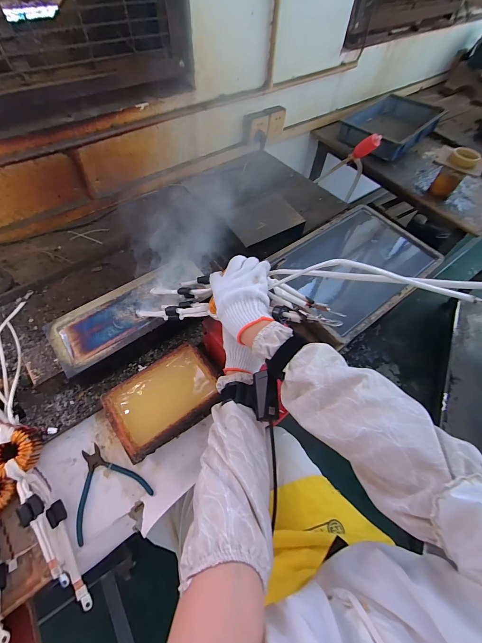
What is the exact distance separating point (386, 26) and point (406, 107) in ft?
1.094

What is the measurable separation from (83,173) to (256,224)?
540 mm

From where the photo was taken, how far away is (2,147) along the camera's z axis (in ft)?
2.145

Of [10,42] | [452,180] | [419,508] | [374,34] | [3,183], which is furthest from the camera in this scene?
[374,34]

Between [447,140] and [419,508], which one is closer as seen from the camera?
[419,508]

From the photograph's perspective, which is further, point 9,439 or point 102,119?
point 102,119

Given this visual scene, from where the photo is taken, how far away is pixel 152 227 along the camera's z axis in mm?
658

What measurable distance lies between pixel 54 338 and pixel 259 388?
433mm

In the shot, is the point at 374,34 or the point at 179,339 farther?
the point at 374,34

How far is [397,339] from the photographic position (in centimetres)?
166.6

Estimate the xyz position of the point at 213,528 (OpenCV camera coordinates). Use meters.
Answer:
(-0.026, 0.195, 0.257)

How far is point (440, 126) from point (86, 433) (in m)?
1.961

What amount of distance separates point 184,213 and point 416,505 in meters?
0.688

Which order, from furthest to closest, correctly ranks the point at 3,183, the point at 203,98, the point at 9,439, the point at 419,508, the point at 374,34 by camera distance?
the point at 374,34, the point at 203,98, the point at 3,183, the point at 9,439, the point at 419,508

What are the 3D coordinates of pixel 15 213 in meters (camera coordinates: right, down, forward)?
(-0.645, -0.309, 0.779)

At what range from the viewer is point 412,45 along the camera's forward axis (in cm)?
127.3

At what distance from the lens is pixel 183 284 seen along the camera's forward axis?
0.616 metres

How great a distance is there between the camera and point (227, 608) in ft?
0.682

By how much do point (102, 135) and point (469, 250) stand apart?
7.609 ft

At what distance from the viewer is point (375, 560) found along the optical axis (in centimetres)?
25.8

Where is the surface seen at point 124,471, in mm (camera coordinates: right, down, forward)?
(-215, 276, 502)

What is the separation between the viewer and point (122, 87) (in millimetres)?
729

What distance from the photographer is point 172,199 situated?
720 mm
